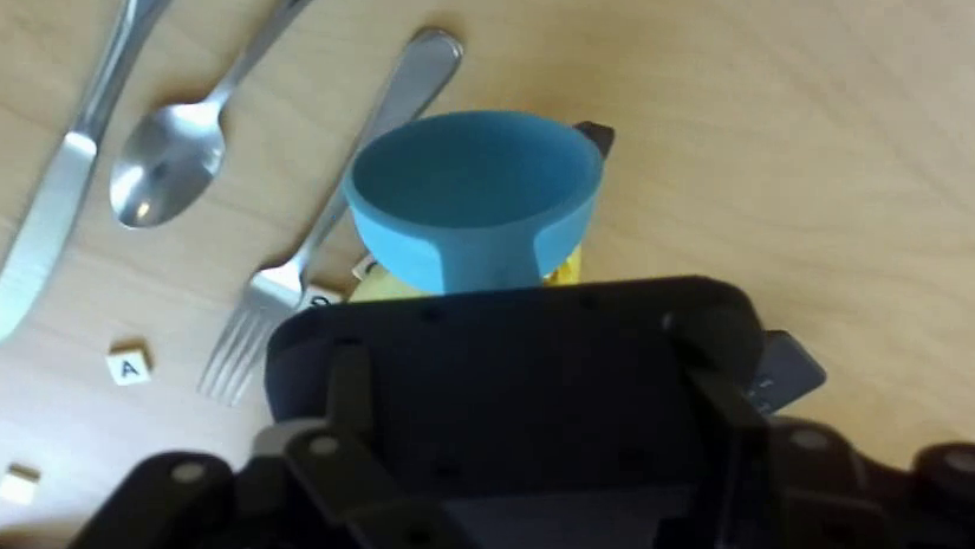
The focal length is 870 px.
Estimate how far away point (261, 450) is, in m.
0.129
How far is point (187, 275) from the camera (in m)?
0.437
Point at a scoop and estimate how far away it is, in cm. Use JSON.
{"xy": [474, 174], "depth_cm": 22.6}
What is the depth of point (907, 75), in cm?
38.9
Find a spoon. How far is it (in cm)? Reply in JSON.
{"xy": [173, 159], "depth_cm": 39.4}
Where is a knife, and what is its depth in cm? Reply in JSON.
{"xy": [72, 162], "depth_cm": 40.2}
